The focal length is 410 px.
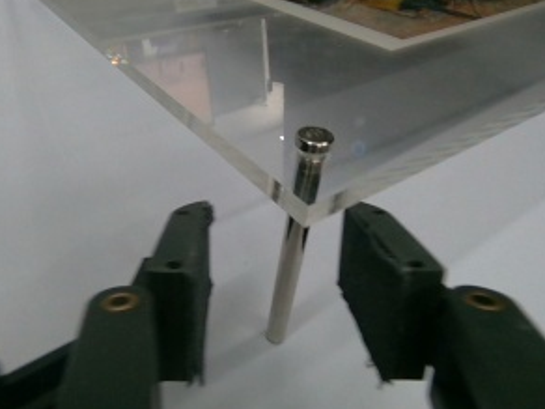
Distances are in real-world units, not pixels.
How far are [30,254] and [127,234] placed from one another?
1.23 inches

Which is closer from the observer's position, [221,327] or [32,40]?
[221,327]

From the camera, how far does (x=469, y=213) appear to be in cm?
18.2

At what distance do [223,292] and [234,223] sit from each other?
0.094 ft

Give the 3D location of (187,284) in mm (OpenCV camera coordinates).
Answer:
(-15, 14, 70)

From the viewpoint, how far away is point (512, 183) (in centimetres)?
20.1

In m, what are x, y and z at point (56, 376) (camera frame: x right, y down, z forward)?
(-0.034, 0.027, 0.060)

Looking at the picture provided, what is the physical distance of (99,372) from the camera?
0.05 metres

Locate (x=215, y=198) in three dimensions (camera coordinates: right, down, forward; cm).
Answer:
(-2.2, -0.2, 15.6)

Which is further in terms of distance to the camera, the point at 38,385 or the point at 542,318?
the point at 542,318

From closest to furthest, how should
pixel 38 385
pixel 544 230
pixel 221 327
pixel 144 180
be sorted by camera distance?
pixel 38 385 < pixel 221 327 < pixel 144 180 < pixel 544 230

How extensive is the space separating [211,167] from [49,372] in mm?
115

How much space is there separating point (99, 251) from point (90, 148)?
0.161 ft

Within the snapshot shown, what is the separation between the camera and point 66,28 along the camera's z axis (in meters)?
0.20

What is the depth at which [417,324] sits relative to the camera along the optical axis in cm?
7.2

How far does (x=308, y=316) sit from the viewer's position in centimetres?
13.3

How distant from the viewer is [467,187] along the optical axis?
0.631 ft

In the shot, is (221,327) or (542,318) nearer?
(221,327)

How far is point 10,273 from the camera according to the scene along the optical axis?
0.12m

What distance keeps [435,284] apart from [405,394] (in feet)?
0.23

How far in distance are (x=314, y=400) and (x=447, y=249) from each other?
0.276ft

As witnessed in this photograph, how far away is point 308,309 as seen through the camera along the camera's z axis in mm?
135

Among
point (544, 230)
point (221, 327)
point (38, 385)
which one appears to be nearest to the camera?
point (38, 385)
